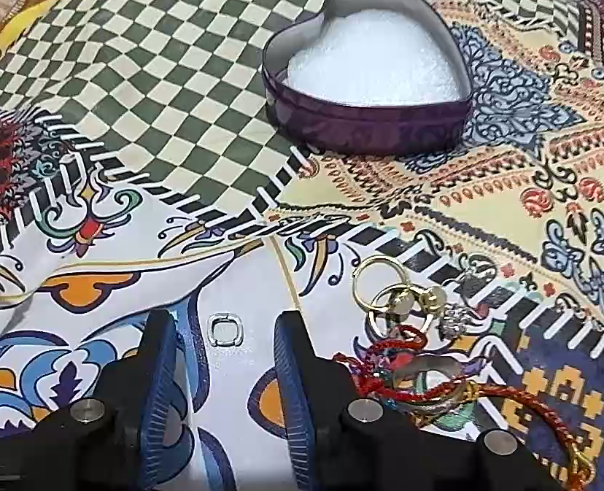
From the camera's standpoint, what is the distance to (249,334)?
13.2 cm

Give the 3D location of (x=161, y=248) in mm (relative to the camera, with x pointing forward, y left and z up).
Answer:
(171, 55, -1)

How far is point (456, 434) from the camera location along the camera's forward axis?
0.12 meters

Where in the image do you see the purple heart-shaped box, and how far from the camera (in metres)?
(368, 83), 0.202 metres

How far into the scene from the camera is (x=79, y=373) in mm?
120

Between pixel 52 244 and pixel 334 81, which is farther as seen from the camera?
pixel 334 81

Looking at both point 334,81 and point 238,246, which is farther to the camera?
point 334,81

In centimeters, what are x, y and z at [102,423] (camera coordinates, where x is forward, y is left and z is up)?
(7.2, 3.5, -3.3)

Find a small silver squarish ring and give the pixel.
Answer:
(226, 331)

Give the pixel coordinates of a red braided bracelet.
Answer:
(520, 396)

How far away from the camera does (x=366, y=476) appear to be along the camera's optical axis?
7.0 cm

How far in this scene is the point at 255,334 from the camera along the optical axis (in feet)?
0.43

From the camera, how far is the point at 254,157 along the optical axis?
211mm

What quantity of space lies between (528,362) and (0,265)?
202 mm

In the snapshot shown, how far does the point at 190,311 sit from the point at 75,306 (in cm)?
4.6

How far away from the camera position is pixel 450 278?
14.8 cm

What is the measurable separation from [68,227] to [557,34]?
13.65 inches

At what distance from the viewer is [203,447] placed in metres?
0.11

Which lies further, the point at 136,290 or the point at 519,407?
the point at 136,290

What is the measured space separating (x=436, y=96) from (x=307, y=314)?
123 millimetres
